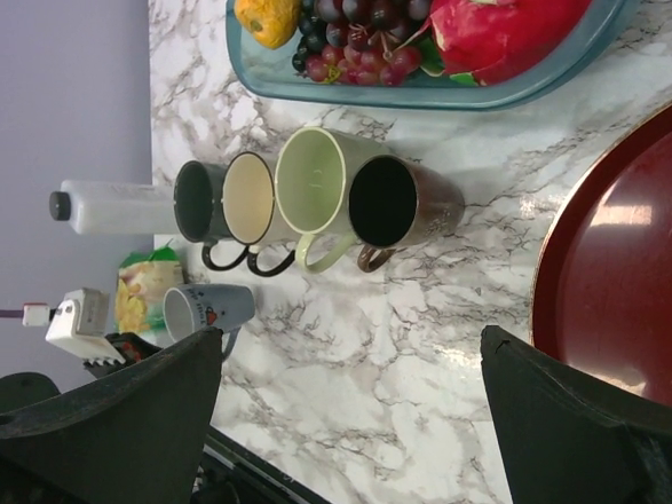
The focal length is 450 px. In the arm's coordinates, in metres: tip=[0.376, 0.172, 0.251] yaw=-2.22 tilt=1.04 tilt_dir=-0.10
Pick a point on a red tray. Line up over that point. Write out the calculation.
Red tray: pixel (633, 285)
Going straight down, the gripper lands at: (572, 293)
Error right in the picture ≈ 0.039 m
Error up in the picture ≈ 0.007 m
Picture right, in the arm's axes = (cos(yaw), sin(yaw)) = (cos(-2.22), sin(-2.22)) = (-0.605, -0.797)
Picture up, in the arm's axes = (-sin(yaw), cos(yaw)) = (0.797, -0.605)
Move = error right × picture right + error up × picture up = 0.039 × (-0.605, -0.797) + 0.007 × (0.797, -0.605) = (-0.018, -0.035) m
Goal = tip + move = (0.376, 0.172) + (-0.018, -0.035) = (0.358, 0.137) m
Length of the move = √((-0.018)² + (-0.035)²) = 0.039 m
Lined up before moving (within 0.02 m)? 0.039 ≥ 0.02, so no
